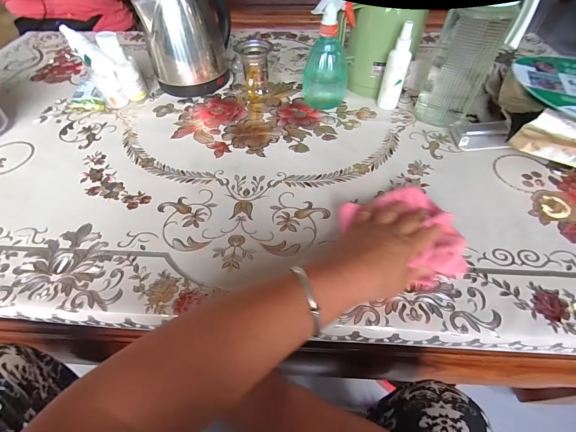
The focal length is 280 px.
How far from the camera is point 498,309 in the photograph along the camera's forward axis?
0.306 m

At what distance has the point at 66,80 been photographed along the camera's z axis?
25.03 inches

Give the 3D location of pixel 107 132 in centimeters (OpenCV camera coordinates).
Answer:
(-32.6, -15.1, 51.1)

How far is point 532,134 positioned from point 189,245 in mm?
481

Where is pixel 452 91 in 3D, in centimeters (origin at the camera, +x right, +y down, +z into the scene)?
(26.6, -20.2, 45.8)

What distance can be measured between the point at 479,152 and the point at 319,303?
388mm

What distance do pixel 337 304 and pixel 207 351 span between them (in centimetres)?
11.9

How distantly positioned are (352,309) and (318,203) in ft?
0.506

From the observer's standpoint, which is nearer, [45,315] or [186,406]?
[186,406]

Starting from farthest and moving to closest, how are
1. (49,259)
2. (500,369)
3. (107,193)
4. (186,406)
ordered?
(500,369), (107,193), (49,259), (186,406)

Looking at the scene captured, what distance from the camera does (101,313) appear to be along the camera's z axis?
1.035 ft

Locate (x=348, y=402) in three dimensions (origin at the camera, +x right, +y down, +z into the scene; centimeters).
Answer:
(14.3, 44.1, 67.1)

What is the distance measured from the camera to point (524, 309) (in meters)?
0.306

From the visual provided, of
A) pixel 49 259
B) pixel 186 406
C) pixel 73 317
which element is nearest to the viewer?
pixel 186 406

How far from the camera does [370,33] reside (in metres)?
0.490

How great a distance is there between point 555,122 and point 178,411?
1.686 feet

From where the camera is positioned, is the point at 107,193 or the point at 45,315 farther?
the point at 107,193

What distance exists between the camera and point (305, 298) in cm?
24.6

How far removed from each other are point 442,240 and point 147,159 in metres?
0.451

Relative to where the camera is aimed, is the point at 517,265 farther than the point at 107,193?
No

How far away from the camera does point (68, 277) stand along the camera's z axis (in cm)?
33.9

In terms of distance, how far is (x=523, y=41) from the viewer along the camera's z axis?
2.308 feet

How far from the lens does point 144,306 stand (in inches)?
12.43
